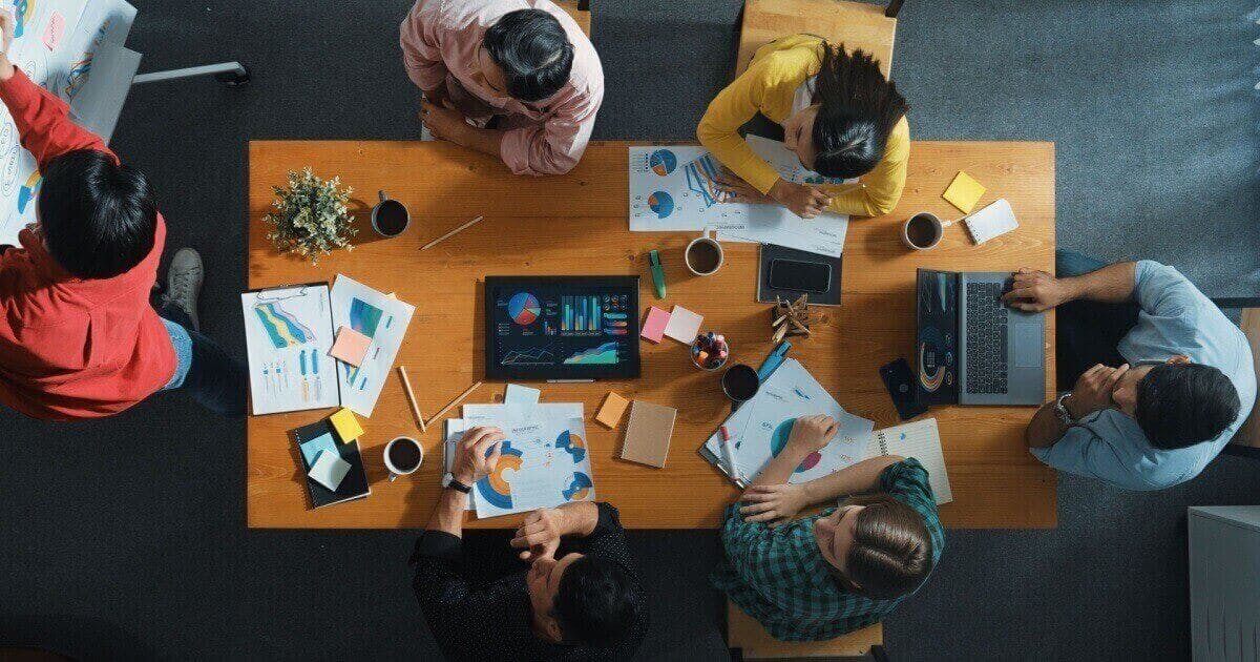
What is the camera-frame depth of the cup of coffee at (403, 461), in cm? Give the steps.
Opposite edges: (402, 436), (402, 476)
Actual size across the line of sight ≈ 9.4 cm
Size in the image = 476 − 436 = 40 px
Focal length ≈ 710 px
Depth = focal length × actual size / size in the image = 710 × 9.4 / 40 = 166.8 cm
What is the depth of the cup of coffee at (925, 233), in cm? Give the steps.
Opposite edges: (902, 230), (944, 230)
Actual size across the line of sight ≈ 10.2 cm
Size in the image = 944 − 902 = 42 px
Depth = focal length × actual size / size in the image = 710 × 10.2 / 42 = 172.4 cm
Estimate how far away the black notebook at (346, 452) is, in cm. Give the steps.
Opposite edges: (322, 419), (341, 502)
Actual size across the line of sight ≈ 20.1 cm
Size in the image = √((341 − 322)² + (502 − 419)²) = 85 px
Depth = focal length × actual size / size in the image = 710 × 20.1 / 85 = 167.9 cm
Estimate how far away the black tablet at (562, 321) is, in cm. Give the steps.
Opposite edges: (483, 328), (640, 328)
Actual size across the line of sight ≈ 37.2 cm
Size in the image = 640 − 483 = 157 px
Depth = focal length × actual size / size in the image = 710 × 37.2 / 157 = 168.2 cm
